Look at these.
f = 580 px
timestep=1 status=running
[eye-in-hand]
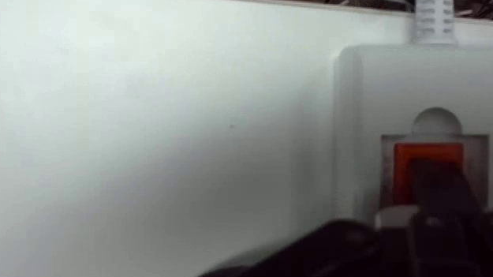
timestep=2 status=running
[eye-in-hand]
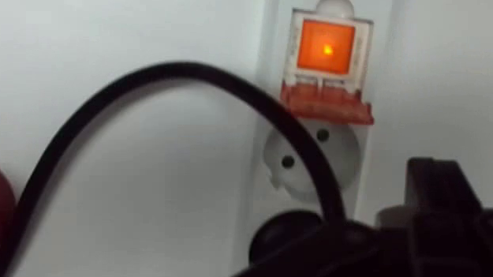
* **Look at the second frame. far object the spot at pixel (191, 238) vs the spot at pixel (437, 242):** The spot at pixel (191, 238)
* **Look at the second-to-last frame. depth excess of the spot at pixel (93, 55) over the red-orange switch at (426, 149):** 2.8 centimetres
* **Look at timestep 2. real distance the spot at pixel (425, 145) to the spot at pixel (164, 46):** 13.0 centimetres
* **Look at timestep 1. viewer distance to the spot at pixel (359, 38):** 19.6 centimetres
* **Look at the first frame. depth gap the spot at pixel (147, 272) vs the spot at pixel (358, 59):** 2.9 centimetres
